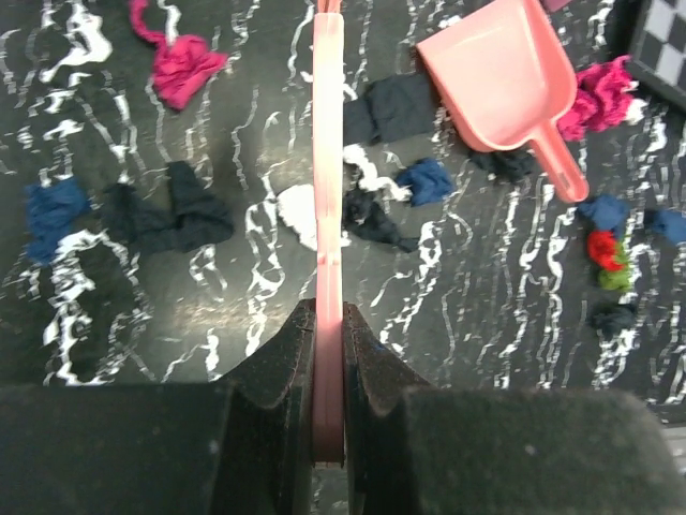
Which is the more faraway one, pixel (398, 362) or pixel (416, 56)?
[1] pixel (398, 362)
[2] pixel (416, 56)
[2] pixel (416, 56)
80 centimetres: is pixel (472, 277) farther than that from the camera?
[1] Yes
[2] No
[2] No
am i right that pixel (55, 162) is further from camera than pixel (634, 194)
[1] No
[2] Yes
[1] No
Let me know the depth of pixel (253, 148).
[1] 50.1 centimetres
[2] 33.4 centimetres
[2] 33.4 centimetres
How far apart, point to point, are pixel (416, 56) and pixel (253, 148)?
[1] 17.3 centimetres
[2] 11.3 centimetres
[1] 17.3 centimetres
